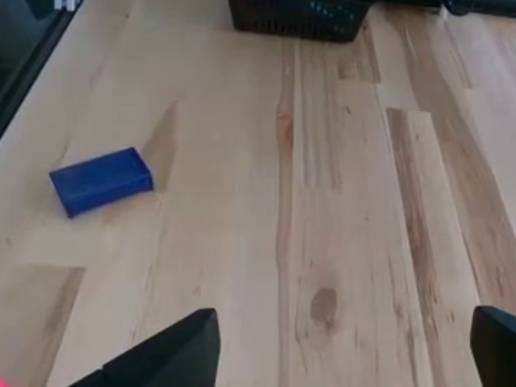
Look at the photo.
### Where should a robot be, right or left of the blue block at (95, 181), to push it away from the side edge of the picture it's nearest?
left

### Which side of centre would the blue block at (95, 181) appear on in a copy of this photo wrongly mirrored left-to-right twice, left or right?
left

